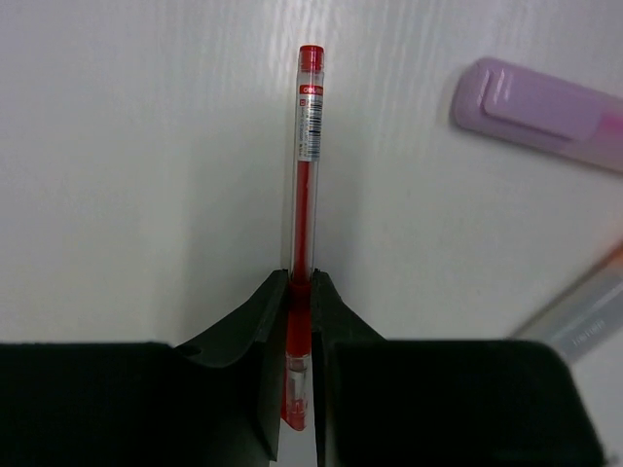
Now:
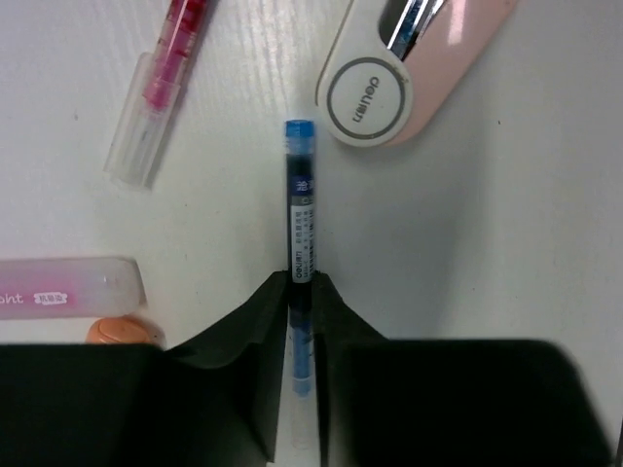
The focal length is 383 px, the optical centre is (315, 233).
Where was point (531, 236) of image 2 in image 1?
out of view
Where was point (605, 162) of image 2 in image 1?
out of view
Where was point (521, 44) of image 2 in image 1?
out of view
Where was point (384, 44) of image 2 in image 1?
out of view
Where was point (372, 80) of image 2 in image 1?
out of view
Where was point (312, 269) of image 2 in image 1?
moved
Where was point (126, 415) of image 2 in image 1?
on the gripper
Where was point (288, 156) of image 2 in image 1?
moved
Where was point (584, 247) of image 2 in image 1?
out of view
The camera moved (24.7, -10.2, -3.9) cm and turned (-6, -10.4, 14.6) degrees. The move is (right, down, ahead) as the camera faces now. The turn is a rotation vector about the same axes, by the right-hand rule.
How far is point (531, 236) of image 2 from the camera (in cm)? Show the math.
Match in image 1: out of view, so can't triangulate
Depth ≈ 14.0 cm
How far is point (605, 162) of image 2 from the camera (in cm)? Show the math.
Match in image 1: out of view, so can't triangulate
Depth ≈ 13.0 cm
